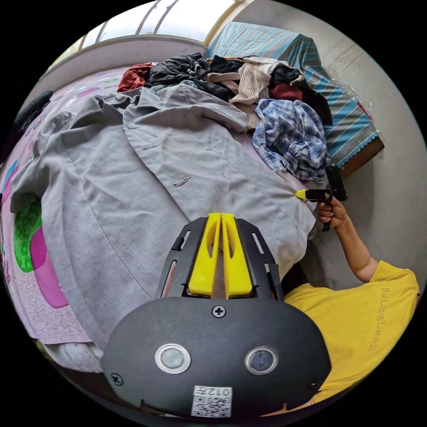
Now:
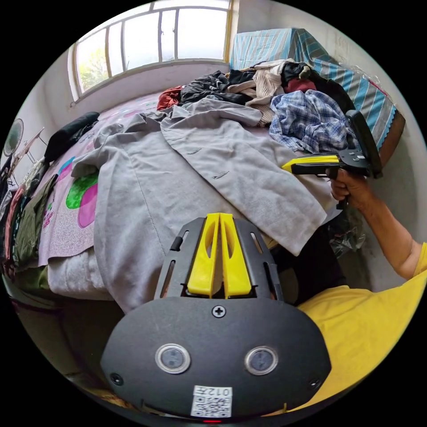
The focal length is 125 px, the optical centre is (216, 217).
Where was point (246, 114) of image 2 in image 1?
[233, 116]
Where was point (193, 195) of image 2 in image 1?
hidden
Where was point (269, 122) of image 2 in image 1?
[253, 129]
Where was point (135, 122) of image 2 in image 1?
[88, 111]
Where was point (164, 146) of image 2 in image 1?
[128, 156]
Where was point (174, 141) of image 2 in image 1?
[145, 151]
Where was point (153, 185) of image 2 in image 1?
[134, 244]
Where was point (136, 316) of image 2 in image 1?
on the gripper
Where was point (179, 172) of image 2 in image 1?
[167, 217]
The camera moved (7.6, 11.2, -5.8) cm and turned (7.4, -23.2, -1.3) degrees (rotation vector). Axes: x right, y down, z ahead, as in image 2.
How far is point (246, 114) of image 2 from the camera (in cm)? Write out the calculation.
Match in image 1: (233, 116)
Lens distortion: too large to triangulate
Depth by eye ≈ 37.2 cm
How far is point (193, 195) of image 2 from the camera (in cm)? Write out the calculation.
Match in image 1: hidden, so can't triangulate
Depth by eye ≈ 20.4 cm
